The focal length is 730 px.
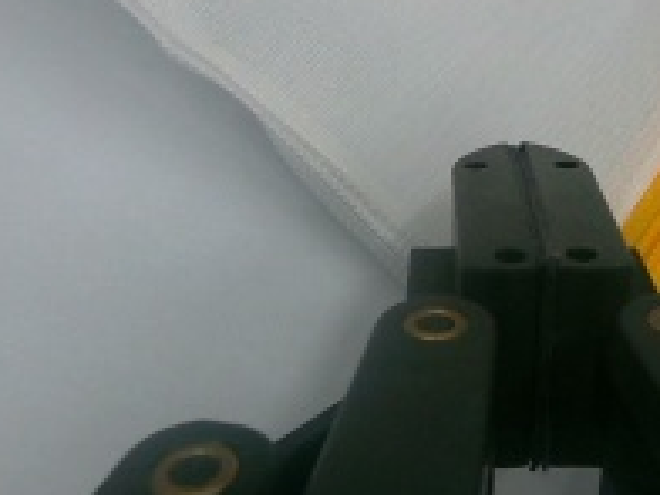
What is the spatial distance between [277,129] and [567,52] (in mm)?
53

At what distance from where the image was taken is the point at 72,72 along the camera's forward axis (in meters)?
0.136

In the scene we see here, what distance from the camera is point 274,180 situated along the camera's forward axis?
121mm

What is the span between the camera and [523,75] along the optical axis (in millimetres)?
124

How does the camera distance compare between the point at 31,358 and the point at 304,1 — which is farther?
the point at 304,1

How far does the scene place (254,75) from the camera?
129 millimetres

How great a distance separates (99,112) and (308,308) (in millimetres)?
52

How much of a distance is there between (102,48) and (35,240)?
1.51 inches

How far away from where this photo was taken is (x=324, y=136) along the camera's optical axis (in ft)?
0.400

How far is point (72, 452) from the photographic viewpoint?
105mm

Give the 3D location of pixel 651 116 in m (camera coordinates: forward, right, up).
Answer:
(0.112, 0.052, 0.021)

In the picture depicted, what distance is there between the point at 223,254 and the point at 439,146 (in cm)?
3.7

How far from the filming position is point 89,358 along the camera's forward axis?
111 mm

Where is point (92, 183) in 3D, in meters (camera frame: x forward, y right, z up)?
(0.125, -0.037, 0.010)

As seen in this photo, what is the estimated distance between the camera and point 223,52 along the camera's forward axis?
0.132m

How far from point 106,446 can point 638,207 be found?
0.081 metres

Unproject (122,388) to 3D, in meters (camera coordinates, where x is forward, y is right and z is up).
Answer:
(0.108, -0.028, -0.019)

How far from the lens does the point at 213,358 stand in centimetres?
10.8

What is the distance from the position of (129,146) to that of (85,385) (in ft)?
0.131

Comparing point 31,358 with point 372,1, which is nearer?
point 31,358
